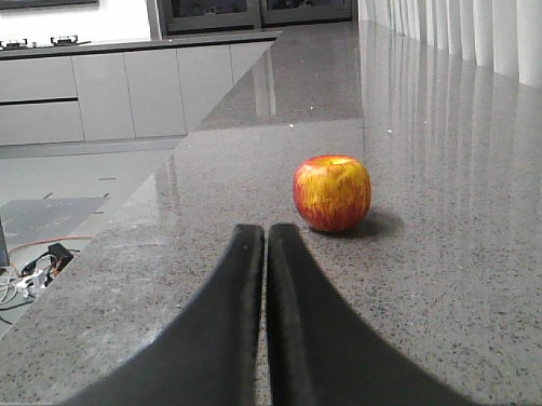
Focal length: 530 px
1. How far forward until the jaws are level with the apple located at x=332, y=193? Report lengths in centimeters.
Approx. 31 centimeters.
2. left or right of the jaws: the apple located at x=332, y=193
It's right for the apple located at x=332, y=193.
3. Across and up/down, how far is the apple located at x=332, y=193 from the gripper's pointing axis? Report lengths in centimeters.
The gripper should go 6 centimeters to the right and 15 centimeters down.
